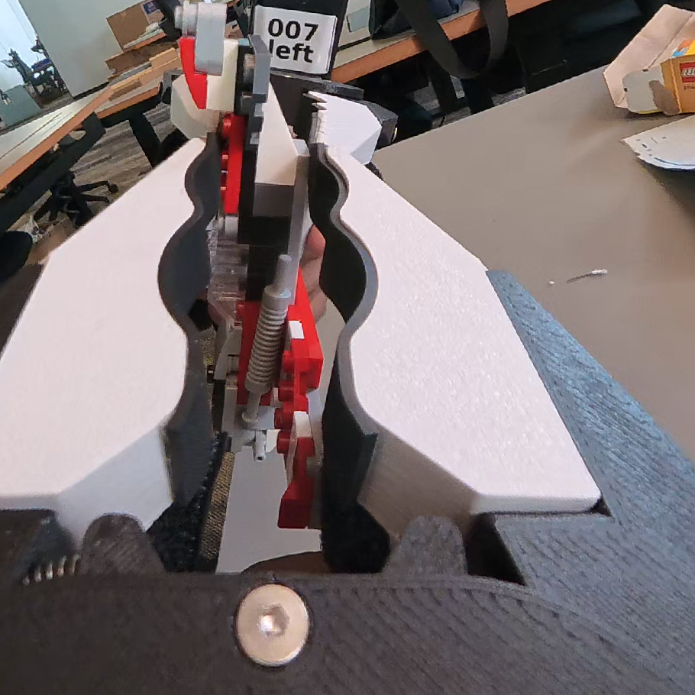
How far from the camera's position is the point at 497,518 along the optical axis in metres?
0.07

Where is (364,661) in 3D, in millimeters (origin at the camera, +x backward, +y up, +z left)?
(-56, -23, -1)

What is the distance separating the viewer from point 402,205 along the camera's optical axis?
109 millimetres

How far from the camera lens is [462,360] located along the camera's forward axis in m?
0.09

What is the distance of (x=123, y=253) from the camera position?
9.2 centimetres

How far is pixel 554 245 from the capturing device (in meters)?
0.39

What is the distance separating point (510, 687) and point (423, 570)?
0.45 inches

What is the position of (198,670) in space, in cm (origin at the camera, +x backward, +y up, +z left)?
(-5.4, -2.4, 1.2)

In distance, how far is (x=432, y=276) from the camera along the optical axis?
3.81 inches

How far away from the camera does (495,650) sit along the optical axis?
58 millimetres

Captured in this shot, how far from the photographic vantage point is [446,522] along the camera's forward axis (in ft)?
0.23

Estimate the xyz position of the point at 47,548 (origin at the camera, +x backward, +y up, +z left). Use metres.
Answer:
(-0.065, -0.019, 0.030)

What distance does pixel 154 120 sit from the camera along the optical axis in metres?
4.32
